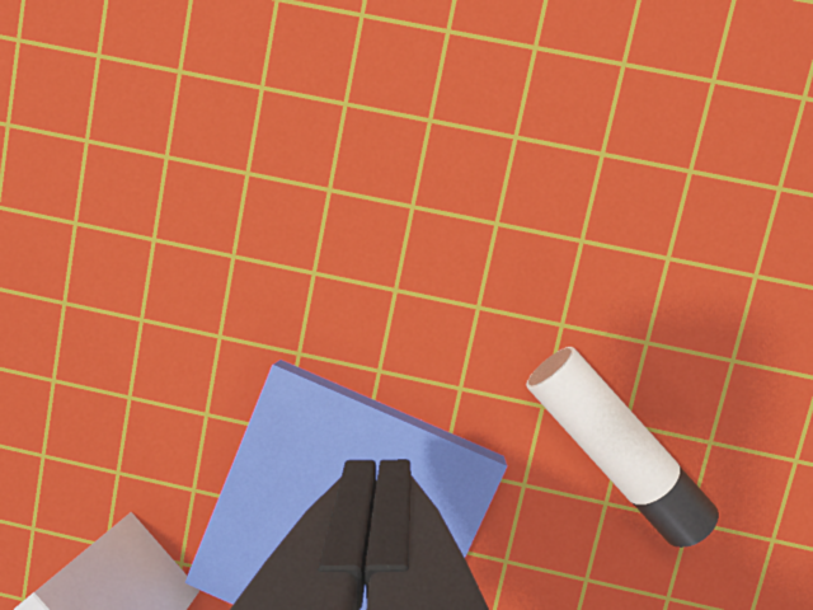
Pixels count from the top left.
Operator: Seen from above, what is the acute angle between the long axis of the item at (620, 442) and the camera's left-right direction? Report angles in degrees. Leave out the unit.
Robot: 48
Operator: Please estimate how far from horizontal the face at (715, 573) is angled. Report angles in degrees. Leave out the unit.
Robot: 0
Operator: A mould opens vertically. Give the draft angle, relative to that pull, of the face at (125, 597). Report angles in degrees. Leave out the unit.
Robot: 0
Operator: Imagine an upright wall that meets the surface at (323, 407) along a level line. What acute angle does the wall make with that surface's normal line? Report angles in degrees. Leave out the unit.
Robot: 0
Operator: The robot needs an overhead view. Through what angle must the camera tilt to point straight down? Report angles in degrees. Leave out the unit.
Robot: 6
